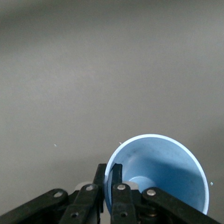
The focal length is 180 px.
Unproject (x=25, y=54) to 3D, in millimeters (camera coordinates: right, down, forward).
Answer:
(-231, -153, 495)

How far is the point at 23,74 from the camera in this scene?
502mm

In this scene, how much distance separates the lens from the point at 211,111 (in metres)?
0.401

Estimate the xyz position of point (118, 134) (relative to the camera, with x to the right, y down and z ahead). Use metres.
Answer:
(0.018, 0.057, 0.459)

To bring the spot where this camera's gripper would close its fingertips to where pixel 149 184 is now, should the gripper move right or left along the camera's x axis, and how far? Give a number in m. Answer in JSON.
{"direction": "right", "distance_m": 0.045}

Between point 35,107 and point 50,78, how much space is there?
0.293 ft

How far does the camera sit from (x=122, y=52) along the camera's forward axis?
1.428 ft

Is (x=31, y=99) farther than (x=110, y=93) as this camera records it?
Yes

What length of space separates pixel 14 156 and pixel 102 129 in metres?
0.282

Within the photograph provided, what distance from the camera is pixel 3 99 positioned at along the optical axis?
1.722ft

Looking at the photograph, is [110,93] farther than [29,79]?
No

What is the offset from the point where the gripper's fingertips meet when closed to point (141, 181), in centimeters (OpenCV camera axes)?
(3.5, 1.7, 4.4)

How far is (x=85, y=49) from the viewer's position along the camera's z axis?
45.5 centimetres

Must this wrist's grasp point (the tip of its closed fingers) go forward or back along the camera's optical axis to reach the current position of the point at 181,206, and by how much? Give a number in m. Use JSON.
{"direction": "back", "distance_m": 0.068}

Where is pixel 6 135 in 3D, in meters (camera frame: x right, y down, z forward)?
(-0.305, 0.067, 0.535)

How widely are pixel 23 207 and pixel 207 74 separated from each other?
16.47 inches

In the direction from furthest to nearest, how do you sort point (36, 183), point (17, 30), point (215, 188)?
1. point (36, 183)
2. point (17, 30)
3. point (215, 188)

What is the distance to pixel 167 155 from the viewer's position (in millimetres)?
172

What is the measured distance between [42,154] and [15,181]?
5.16 inches

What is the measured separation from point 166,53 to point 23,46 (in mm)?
373

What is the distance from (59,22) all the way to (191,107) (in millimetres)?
386

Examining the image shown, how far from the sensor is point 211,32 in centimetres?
38.5

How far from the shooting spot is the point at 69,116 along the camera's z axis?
48.4 centimetres

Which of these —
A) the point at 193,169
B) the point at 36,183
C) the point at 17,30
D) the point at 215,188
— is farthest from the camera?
the point at 36,183

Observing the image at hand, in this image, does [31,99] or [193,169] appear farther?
[31,99]

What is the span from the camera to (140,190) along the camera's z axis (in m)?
0.205

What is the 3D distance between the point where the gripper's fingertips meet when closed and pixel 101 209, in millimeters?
36
